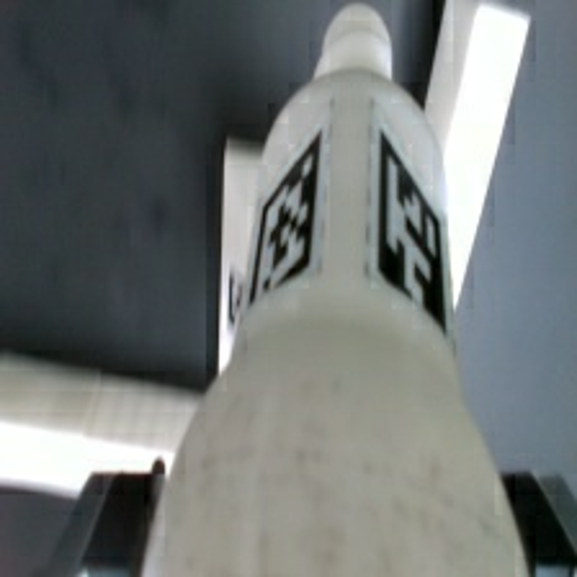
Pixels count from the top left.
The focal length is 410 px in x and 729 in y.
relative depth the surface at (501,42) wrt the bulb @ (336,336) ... 0.090 metres.
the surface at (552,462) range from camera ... 0.277 metres.
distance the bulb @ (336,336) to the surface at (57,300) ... 0.206 metres.
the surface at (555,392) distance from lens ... 0.257 metres.
